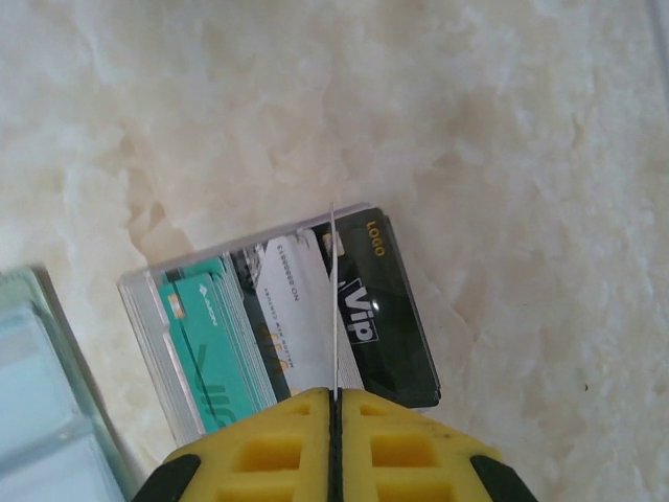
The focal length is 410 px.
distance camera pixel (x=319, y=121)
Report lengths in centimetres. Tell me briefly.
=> The depth of pixel (x=319, y=121) is 24.5 cm.
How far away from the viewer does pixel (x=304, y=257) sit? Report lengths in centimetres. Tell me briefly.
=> The depth of pixel (x=304, y=257) is 17.2 cm.
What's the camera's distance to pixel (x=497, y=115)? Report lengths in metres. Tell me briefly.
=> Pixel (x=497, y=115) has a depth from the camera of 0.290 m.
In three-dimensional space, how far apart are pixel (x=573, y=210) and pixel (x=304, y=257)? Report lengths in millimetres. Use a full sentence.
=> A straight line from pixel (x=573, y=210) to pixel (x=304, y=257) would be 244 mm long.
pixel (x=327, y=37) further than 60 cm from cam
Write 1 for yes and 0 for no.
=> 0
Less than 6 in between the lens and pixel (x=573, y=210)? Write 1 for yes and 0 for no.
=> 0
